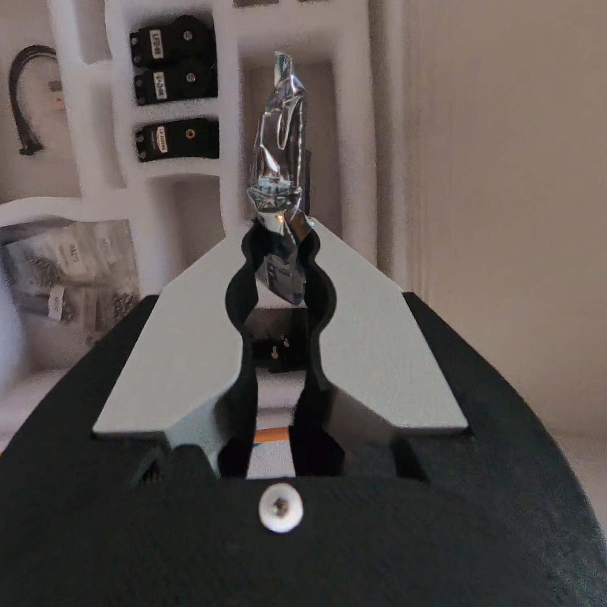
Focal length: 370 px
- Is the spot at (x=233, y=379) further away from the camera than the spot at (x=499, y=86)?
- No
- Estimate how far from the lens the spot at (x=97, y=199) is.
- I'd say 205 mm.
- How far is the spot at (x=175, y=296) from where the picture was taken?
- I'd estimate 93 mm.
